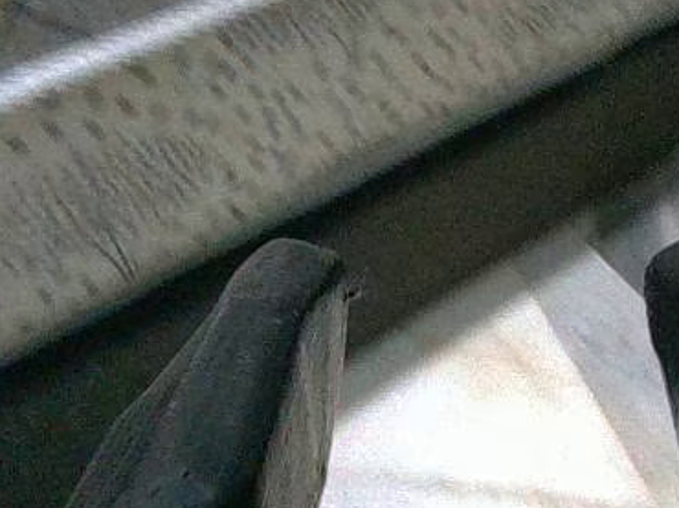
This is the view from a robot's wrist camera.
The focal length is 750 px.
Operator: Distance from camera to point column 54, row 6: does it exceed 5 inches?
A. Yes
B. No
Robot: A
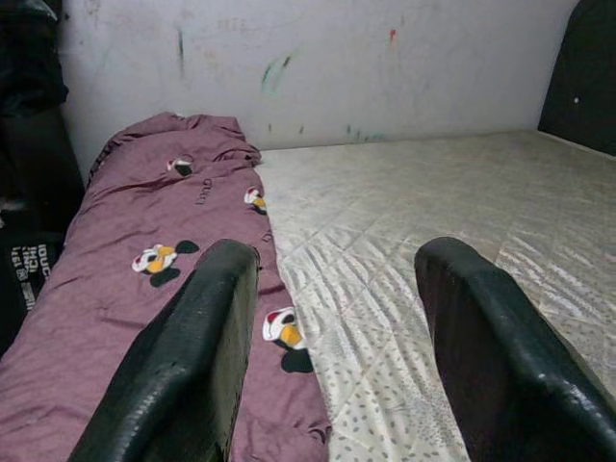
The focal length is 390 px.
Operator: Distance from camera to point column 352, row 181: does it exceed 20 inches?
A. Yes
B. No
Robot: A
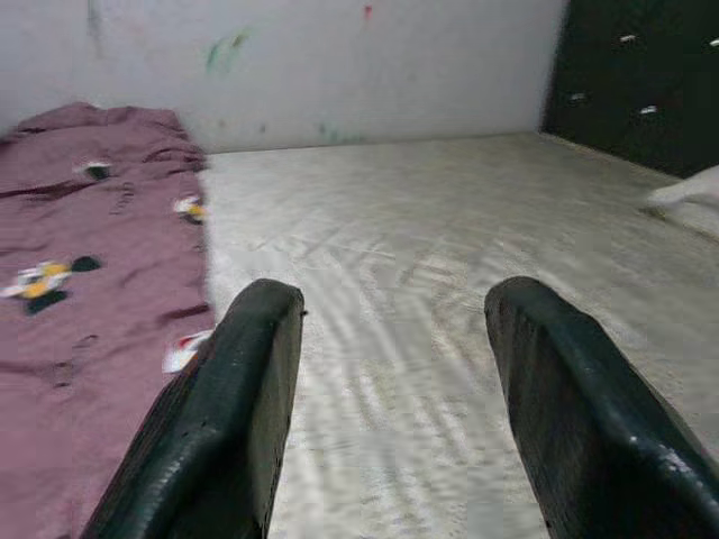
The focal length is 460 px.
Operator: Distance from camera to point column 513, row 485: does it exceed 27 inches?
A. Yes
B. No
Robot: B
